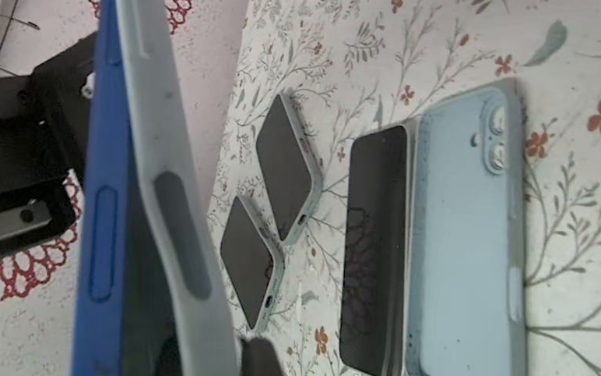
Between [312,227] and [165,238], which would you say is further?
[312,227]

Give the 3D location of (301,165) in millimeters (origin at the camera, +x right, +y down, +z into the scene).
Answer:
(-2, -21, 483)

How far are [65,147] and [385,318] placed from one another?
224 mm

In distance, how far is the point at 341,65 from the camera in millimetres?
470

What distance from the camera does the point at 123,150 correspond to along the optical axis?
0.283 ft

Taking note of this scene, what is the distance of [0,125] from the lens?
208 millimetres

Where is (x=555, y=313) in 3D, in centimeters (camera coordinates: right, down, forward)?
(10.8, 4.7, 26.3)

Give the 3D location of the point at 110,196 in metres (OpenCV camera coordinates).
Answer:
(-0.032, 0.001, 0.084)

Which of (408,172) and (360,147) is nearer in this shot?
(408,172)

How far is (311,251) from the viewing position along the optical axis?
18.25 inches

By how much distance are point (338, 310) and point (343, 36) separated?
0.715ft

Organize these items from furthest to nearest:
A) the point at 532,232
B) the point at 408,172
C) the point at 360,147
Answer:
the point at 360,147, the point at 408,172, the point at 532,232

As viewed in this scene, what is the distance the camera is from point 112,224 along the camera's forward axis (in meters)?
0.08

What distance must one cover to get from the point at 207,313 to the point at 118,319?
0.044ft

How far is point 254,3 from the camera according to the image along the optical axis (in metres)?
0.73

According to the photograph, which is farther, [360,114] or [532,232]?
[360,114]

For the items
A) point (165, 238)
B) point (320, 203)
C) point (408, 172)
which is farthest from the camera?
point (320, 203)

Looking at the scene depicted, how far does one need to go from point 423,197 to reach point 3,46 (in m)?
0.61

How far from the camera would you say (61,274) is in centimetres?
72.6

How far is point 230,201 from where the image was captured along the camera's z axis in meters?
0.67

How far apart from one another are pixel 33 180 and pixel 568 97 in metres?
0.25

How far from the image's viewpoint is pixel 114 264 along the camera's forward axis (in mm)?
83

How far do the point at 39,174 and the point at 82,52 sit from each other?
57 mm
